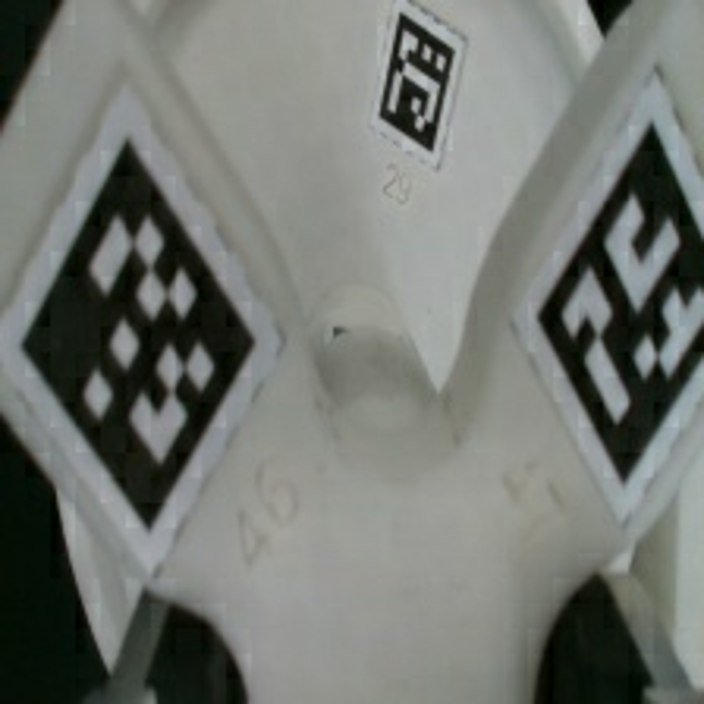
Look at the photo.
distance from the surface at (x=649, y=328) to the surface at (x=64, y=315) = 7.5 cm.
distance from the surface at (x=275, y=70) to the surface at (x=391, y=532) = 12.3 cm.
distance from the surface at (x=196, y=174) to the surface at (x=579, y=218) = 4.8 cm.
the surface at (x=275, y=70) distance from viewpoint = 16.6 cm.
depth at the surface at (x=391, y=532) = 6.6 cm.
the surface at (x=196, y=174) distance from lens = 6.1 cm.
